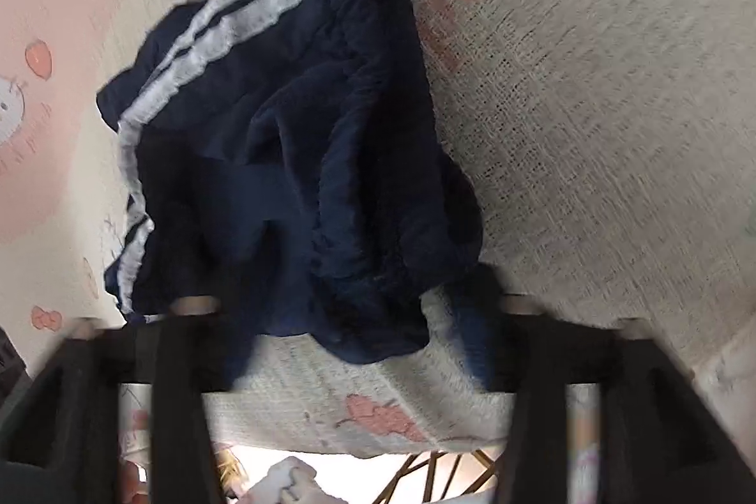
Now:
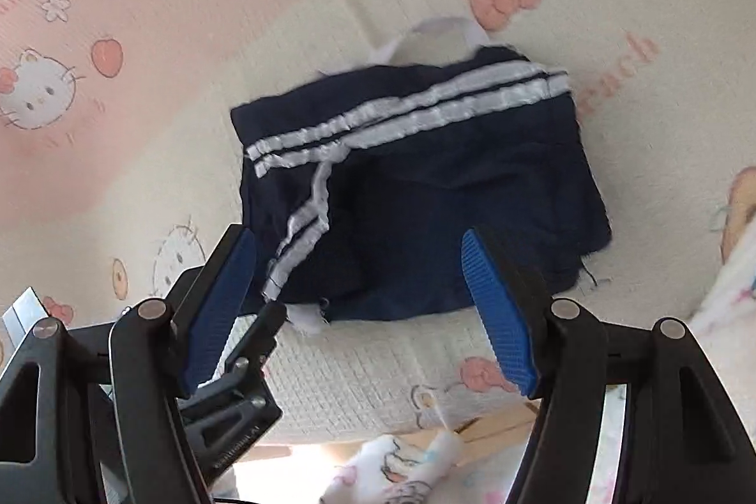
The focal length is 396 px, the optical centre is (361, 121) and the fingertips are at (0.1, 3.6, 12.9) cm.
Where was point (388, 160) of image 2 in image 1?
[191, 132]
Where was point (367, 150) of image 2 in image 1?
[151, 124]
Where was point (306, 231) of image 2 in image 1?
[137, 231]
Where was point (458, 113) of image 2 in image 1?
[216, 46]
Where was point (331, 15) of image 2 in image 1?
out of view
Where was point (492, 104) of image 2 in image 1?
[265, 16]
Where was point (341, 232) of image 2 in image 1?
[178, 230]
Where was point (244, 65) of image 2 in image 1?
[114, 36]
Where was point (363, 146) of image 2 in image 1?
[144, 121]
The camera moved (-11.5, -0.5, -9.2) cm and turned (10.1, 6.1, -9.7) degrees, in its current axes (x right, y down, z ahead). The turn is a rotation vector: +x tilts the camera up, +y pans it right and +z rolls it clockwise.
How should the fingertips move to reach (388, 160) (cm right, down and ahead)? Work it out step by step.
In image 1: (191, 132)
Lens distortion: small
Corrected for the turn = (191, 132) rotated by (-10.1, -6.1, 9.7) degrees = (130, 170)
Disparity in x = 130 - 388 = -258 px
Pixels from centre = 130 - 361 = -231 px
Depth = (focal length * move right - pixels from centre * move ahead) / disparity = (396 * (-11.5) - (-231) * (-9.2)) / (-258) = (-4554 - 2125.2) / (-258) = -6679.2 / (-258) = 25.9 cm
Right of the camera = (x - centre x) * depth / focal length = (388 - 361) * 25.9 / 396 = 1.8 cm
Down from the camera = (y - centre y) * depth / focal length = (160 - 121) * 25.9 / 396 = 2.6 cm
Offset = (right, down, depth) - fingertips = (1.8, 2.6, 25.9) - (0.1, 3.6, 12.9) = (1.7, -1.0, 13.0) cm
Would the fingertips close on that exact spot? no
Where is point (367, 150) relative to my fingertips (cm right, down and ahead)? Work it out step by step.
In image 1: (151, 124)
Lens distortion: significant, but it mostly cancels in the depth
Corrected for the turn = (151, 124) rotated by (-10.1, -6.1, 9.7) degrees = (88, 155)
Disparity in x = 88 - 367 = -279 px
Pixels from centre = 88 - 361 = -273 px
Depth = (focal length * move right - pixels from centre * move ahead) / disparity = (396 * (-11.5) - (-273) * (-9.2)) / (-279) = (-4554 - 2511.6) / (-279) = -7065.6 / (-279) = 25.3 cm
Right of the camera = (x - centre x) * depth / focal length = (367 - 361) * 25.3 / 396 = 0.4 cm
Down from the camera = (y - centre y) * depth / focal length = (150 - 121) * 25.3 / 396 = 1.9 cm
Offset = (right, down, depth) - fingertips = (0.4, 1.9, 25.3) - (0.1, 3.6, 12.9) = (0.3, -1.7, 12.4) cm
Would the fingertips close on that exact spot? no
